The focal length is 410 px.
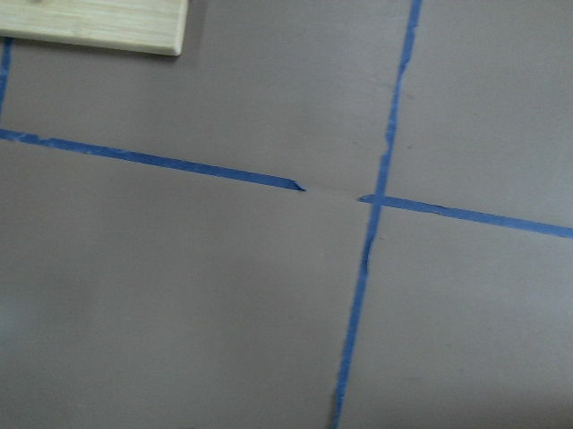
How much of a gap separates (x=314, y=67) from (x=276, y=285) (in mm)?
223

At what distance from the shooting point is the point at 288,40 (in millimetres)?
417

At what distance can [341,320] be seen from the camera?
414 mm

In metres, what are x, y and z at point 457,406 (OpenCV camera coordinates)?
(0.170, 0.194, 0.414)

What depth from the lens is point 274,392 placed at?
41.3 cm

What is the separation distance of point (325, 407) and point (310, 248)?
6.25 inches

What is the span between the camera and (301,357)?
414 mm

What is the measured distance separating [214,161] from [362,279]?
7.47 inches

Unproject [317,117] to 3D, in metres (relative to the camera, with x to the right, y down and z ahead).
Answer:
(0.030, -0.096, 0.416)

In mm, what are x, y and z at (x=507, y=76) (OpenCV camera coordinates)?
(222, -138, 418)

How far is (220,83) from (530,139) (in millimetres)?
317

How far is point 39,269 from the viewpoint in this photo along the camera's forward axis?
0.413 metres

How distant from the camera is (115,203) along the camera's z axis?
414mm

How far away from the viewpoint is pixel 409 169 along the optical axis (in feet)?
1.366

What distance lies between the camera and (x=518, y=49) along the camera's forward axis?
16.45 inches

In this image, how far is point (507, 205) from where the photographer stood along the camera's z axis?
0.417m

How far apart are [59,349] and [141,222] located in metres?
0.150

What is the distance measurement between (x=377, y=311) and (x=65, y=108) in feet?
1.224
